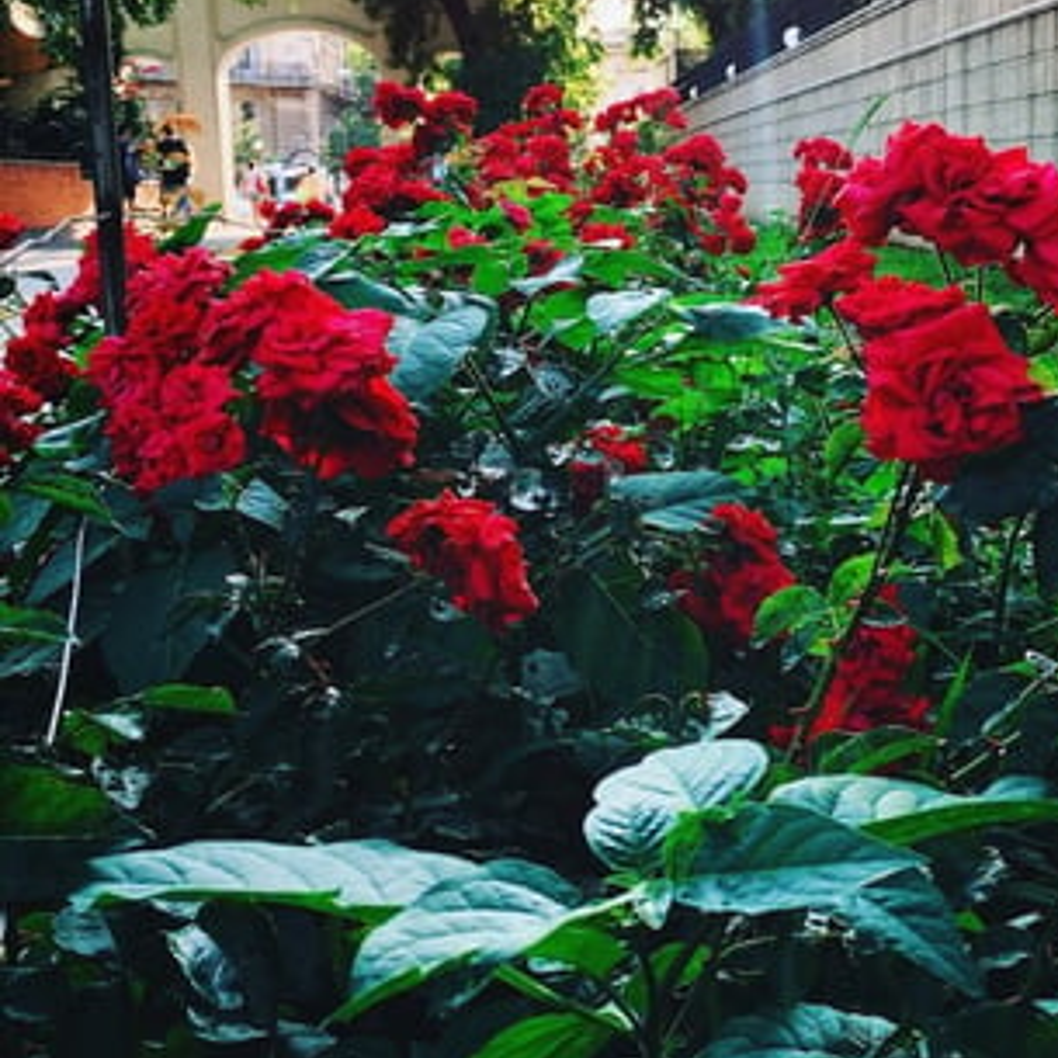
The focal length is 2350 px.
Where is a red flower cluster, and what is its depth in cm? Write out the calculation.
Position in the image: (234, 352)
Edge pixels: (91, 355), (407, 404)
Size in the image = sqrt((407 - 91)**2 + (404 - 355)**2) = 320 px
Real size ~ 18.0 cm
Distance = focal length * real size / size in the image = 2350 * 18.0 / 320 = 132.2 cm
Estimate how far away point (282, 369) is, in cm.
131.3
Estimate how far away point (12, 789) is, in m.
1.229
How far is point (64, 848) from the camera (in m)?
1.228
